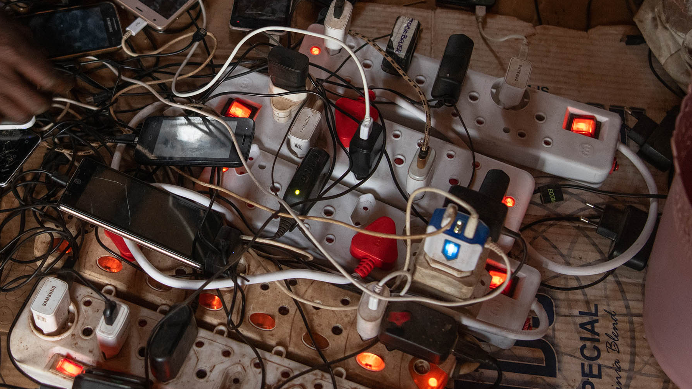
Operator: From the image, estimate how long the cell phone located at (142, 211) really is.
Robot: 5.2 inches.
Operator: Work out how far the cell phone located at (142, 211) is from the camera's viewpoint.
Robot: 32.7 inches.
